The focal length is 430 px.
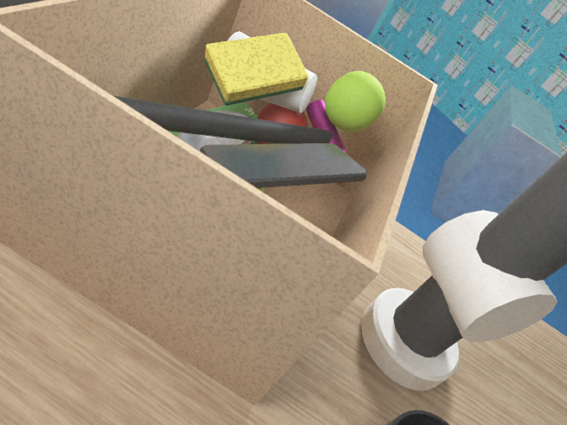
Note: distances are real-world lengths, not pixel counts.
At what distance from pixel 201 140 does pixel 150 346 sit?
24.1 cm

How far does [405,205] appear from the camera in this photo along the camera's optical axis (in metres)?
1.983

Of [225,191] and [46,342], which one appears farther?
[46,342]

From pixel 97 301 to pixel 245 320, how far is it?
16.0 centimetres

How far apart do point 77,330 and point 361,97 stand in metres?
0.370

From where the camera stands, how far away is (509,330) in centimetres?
42.6

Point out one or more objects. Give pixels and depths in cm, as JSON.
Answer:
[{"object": "hammer", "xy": [240, 125], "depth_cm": 44.2}, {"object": "phone", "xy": [286, 164], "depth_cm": 37.2}, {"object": "sponge", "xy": [255, 67], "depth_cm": 46.5}]

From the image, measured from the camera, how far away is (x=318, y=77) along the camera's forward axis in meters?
0.620

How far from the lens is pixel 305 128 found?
1.627 feet

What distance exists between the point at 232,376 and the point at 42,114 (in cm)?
26.3

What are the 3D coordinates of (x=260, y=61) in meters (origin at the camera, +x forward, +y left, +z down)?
(0.471, 0.025, -0.167)

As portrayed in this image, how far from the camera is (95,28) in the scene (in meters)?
0.372

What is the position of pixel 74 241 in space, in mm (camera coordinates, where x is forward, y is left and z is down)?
(368, 176, 24)

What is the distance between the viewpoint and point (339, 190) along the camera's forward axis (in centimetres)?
69.5

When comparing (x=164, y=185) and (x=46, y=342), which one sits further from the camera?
(x=46, y=342)

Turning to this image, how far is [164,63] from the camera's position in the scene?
0.515 meters

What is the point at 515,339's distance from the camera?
62.5 cm
